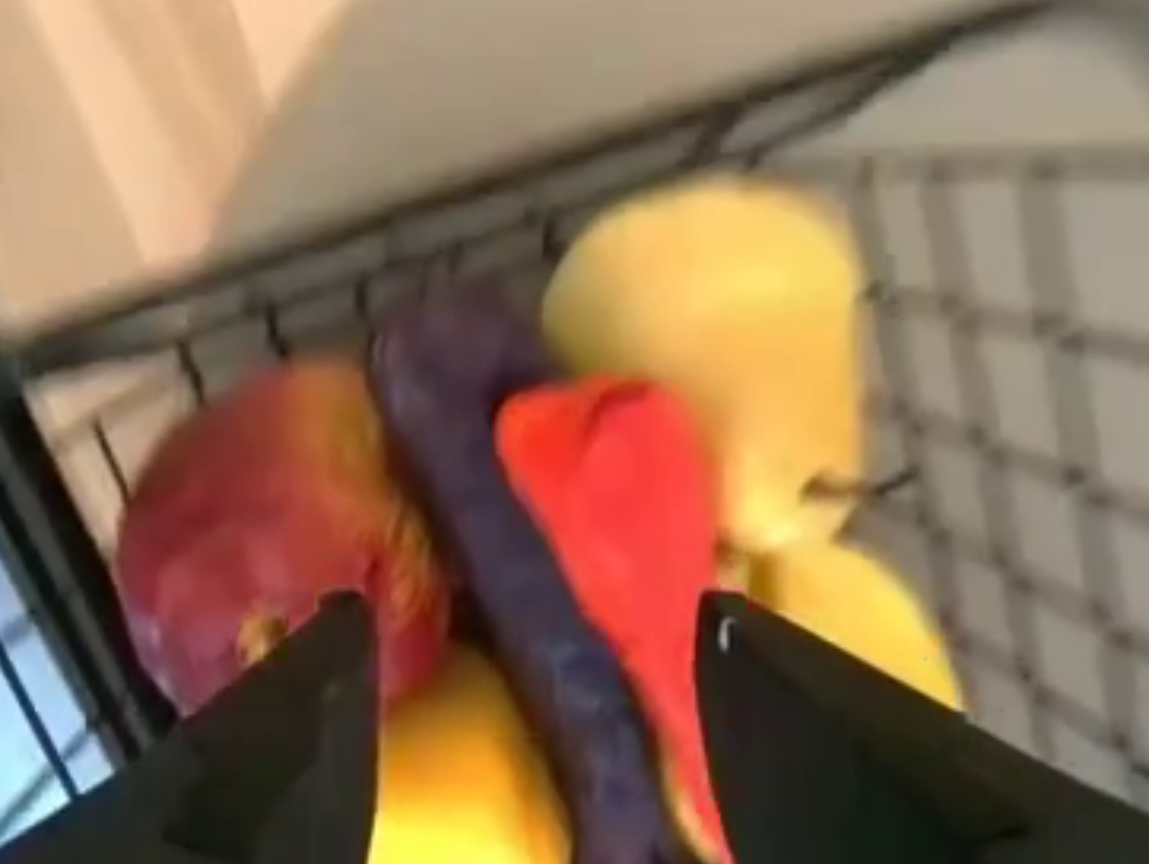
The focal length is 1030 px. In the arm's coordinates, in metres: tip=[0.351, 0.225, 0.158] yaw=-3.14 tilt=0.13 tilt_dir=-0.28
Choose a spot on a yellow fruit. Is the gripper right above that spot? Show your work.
Yellow fruit: pixel (728, 300)
Spot straight below the gripper: (548, 442)
Error right in the picture ≈ 0.033 m
Error up in the picture ≈ 0.021 m
Picture right, in the arm's axes = (cos(yaw), sin(yaw)) = (cos(-3.14), sin(-3.14)) = (-1.000, -0.002)
Picture up, in the arm's axes = (-sin(yaw), cos(yaw)) = (0.002, -1.000)
Move = error right × picture right + error up × picture up = 0.033 × (-1.000, -0.002) + 0.021 × (0.002, -1.000) = (-0.033, -0.021) m
Target = tip + move = (0.351, 0.225) + (-0.033, -0.021) = (0.318, 0.204) m
Length of the move = √((-0.033)² + (-0.021)²) = 0.039 m
Lined up (within 0.02 m)? 0.039 ≥ 0.02, so no
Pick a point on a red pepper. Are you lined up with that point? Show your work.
Red pepper: pixel (617, 519)
Spot straight below the gripper: (548, 442)
Error right in the picture ≈ 0.013 m
Error up in the picture ≈ -0.012 m
Picture right, in the arm's axes = (cos(yaw), sin(yaw)) = (cos(-3.14), sin(-3.14)) = (-1.000, -0.002)
Picture up, in the arm's axes = (-sin(yaw), cos(yaw)) = (0.002, -1.000)
Move = error right × picture right + error up × picture up = 0.013 × (-1.000, -0.002) + (-0.012) × (0.002, -1.000) = (-0.013, 0.012) m
Target = tip + move = (0.351, 0.225) + (-0.013, 0.012) = (0.338, 0.237) m
Length of the move = √((-0.013)² + 0.012²) = 0.018 m
Lined up (within 0.02 m)? 0.018 < 0.02, so yes
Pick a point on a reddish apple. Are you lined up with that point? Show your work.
Reddish apple: pixel (271, 519)
Spot straight below the gripper: (548, 442)
Error right in the picture ≈ -0.052 m
Error up in the picture ≈ -0.019 m
Picture right, in the arm's axes = (cos(yaw), sin(yaw)) = (cos(-3.14), sin(-3.14)) = (-1.000, -0.002)
Picture up, in the arm's axes = (-sin(yaw), cos(yaw)) = (0.002, -1.000)
Move = error right × picture right + error up × picture up = -0.052 × (-1.000, -0.002) + (-0.019) × (0.002, -1.000) = (0.052, 0.019) m
Target = tip + move = (0.351, 0.225) + (0.052, 0.019) = (0.403, 0.244) m
Length of the move = √(0.052² + 0.019²) = 0.055 m
Lined up (within 0.02 m)? 0.055 ≥ 0.02, so no
